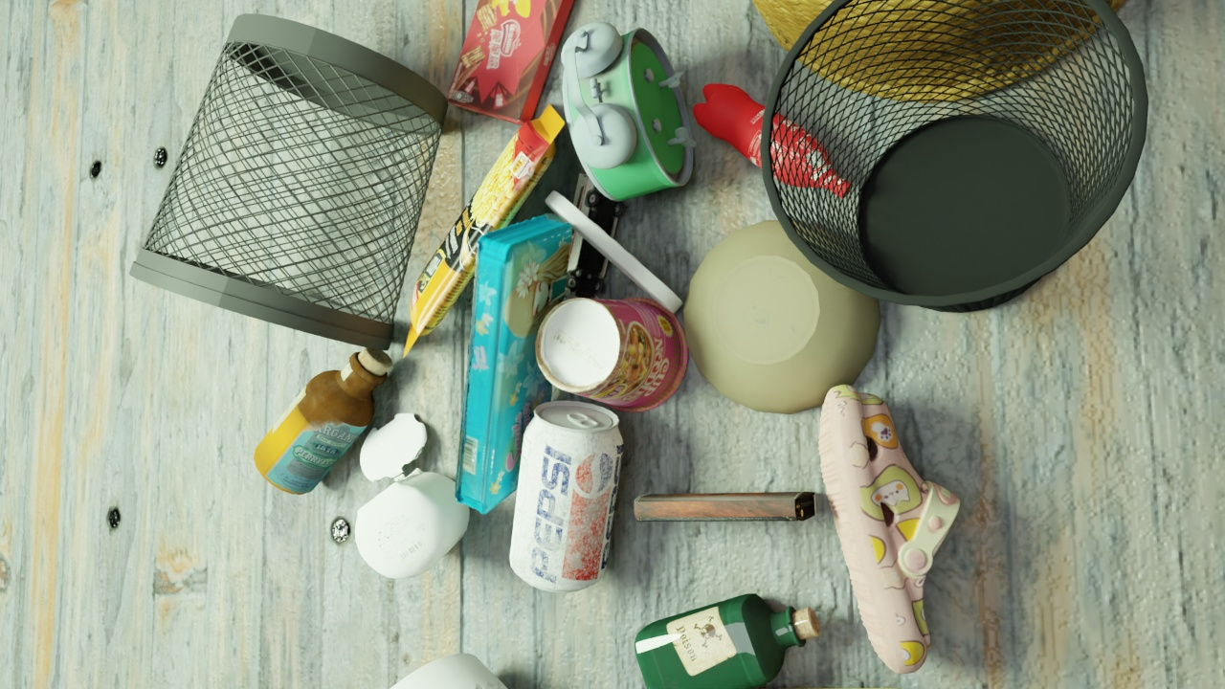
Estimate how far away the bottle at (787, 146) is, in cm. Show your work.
Edge pixels: (702, 89), (848, 192)
Physical size ≈ 13.8 cm
Size in the image = sqrt((848 - 702)^2 + (192 - 89)^2) = 179 px
Focal length ≈ 880 px
Distance from the camera = focal length * physical size / size in the image = 880 * 13.8 / 179 = 67.8 cm
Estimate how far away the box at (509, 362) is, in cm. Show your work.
Edge pixels: (526, 219), (490, 511)
Physical size ≈ 23.1 cm
Size in the image = sqrt((526 - 490)^2 + (511 - 219)^2) = 294 px
Distance from the camera = focal length * physical size / size in the image = 880 * 23.1 / 294 = 69.1 cm
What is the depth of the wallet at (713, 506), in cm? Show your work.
Edge pixels: (633, 506), (815, 506)
Physical size ≈ 13.6 cm
Size in the image = 815 - 633 = 182 px
Distance from the camera = focal length * physical size / size in the image = 880 * 13.6 / 182 = 65.8 cm
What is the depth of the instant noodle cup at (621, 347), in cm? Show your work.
Edge pixels: (535, 354), (687, 354)
Physical size ≈ 11.9 cm
Size in the image = 687 - 535 = 152 px
Distance from the camera = focal length * physical size / size in the image = 880 * 11.9 / 152 = 68.9 cm
